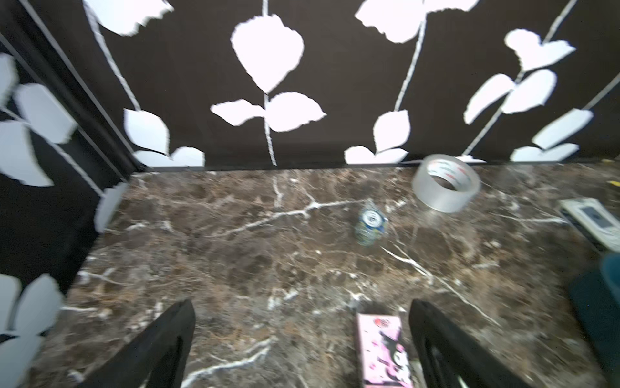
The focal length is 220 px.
* **estimated depth of the translucent grey tape roll:** 38.1 cm
* **the translucent grey tape roll sideways distance from gripper:** right: 25.0 cm
